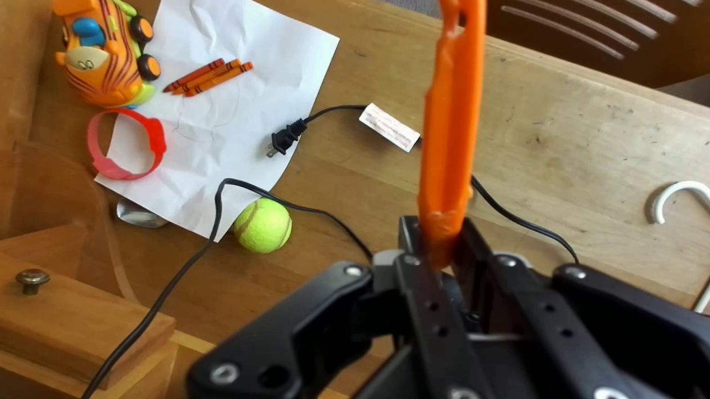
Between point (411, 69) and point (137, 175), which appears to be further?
point (137, 175)

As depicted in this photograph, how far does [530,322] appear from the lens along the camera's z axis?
0.300 feet

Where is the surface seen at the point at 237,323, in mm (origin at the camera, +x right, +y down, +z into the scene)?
(-152, 161, 533)

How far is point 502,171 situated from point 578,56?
1.214 feet

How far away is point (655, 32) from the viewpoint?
55.4cm

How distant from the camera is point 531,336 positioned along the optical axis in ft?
0.292

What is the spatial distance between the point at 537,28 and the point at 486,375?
719 mm

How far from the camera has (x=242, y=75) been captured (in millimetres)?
478

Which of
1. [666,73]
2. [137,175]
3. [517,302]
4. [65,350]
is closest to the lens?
[517,302]

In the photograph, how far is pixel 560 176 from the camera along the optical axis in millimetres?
458

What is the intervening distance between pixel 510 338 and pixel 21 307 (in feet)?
1.185

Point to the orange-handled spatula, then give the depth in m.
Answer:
(453, 121), 0.133 m

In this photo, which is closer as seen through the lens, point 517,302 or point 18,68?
point 517,302

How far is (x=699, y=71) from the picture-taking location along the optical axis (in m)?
0.569

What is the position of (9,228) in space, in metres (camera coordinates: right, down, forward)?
(-0.441, 0.037, 0.530)

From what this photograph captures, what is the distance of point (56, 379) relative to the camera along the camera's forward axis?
0.932 ft

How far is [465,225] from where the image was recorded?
0.155 metres

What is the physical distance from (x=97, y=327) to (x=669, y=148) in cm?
57.1
